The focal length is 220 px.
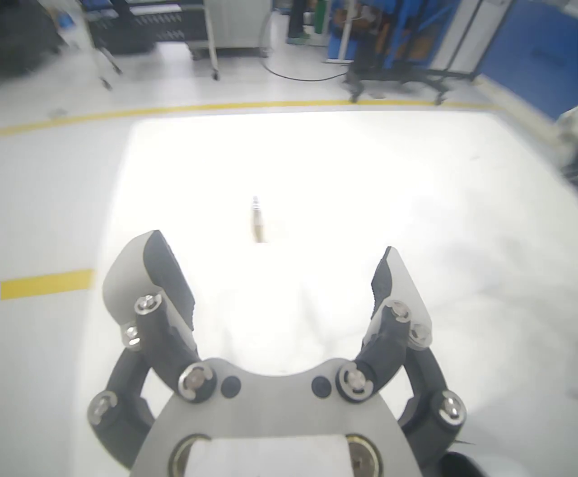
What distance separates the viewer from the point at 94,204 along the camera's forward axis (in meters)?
1.130

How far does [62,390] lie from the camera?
648 mm

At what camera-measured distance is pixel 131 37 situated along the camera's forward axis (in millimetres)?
1729

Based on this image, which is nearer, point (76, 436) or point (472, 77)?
point (76, 436)

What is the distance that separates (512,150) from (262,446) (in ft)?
2.680

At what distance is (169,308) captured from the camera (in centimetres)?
8.1

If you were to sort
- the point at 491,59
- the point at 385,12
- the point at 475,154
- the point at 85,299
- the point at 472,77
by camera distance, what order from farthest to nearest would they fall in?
the point at 472,77 > the point at 491,59 > the point at 385,12 > the point at 85,299 > the point at 475,154

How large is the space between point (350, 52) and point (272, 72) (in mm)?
1086

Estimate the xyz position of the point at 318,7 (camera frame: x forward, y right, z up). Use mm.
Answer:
(2959, 557, 3399)

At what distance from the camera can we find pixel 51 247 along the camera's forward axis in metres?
0.968

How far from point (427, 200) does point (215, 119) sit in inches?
18.19

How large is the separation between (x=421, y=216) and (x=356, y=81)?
2.183m

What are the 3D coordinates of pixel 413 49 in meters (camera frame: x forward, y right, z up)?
(2.208, 1.467, 2.080)

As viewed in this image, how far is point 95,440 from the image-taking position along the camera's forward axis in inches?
7.30

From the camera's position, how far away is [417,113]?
0.562m

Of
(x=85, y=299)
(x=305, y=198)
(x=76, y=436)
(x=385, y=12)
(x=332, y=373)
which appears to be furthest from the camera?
(x=385, y=12)

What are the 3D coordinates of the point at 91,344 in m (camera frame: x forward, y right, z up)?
(0.227, -0.210, -0.118)

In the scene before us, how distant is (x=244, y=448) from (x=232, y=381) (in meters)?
0.016

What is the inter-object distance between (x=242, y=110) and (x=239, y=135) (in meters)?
1.643

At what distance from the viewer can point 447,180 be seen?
0.418 meters

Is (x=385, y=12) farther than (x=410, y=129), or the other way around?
(x=385, y=12)

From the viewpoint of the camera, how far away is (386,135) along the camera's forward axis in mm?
487

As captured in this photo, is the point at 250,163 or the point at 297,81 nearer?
the point at 250,163
